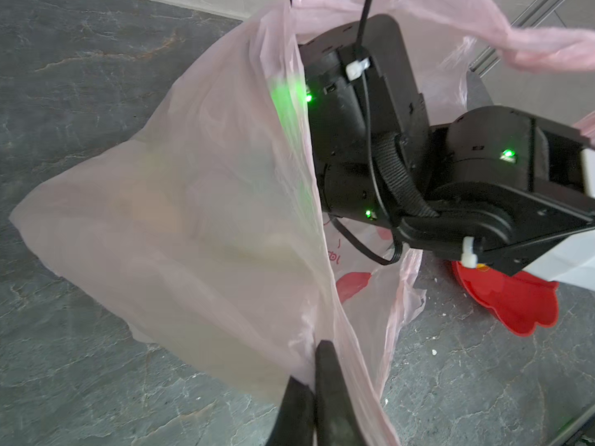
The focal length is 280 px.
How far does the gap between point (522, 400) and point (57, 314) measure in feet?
1.944

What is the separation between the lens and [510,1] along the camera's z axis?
57.3cm

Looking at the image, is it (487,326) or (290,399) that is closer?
(290,399)

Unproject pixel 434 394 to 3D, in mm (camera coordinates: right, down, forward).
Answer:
(180, 208, 364)

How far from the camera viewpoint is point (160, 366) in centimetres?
28.4

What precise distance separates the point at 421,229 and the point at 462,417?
1.165 ft

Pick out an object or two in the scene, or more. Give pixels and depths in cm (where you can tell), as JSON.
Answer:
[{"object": "plastic bag", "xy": [200, 225]}, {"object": "red flower-shaped plate", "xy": [511, 303], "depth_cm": 44.2}]

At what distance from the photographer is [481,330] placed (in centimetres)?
42.4

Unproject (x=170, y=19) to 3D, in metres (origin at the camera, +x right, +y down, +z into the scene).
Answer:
(-0.195, -0.295, 0.421)

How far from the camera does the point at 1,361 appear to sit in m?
0.252

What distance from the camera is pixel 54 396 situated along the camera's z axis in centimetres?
25.5

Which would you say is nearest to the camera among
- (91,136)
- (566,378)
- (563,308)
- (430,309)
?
(91,136)

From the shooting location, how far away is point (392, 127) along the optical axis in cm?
13.6

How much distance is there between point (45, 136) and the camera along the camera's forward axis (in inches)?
12.38

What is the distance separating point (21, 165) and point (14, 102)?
7.5cm

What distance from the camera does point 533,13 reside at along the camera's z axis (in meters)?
0.595

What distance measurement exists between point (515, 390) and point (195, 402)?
449 mm

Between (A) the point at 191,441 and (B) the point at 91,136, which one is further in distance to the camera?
(B) the point at 91,136
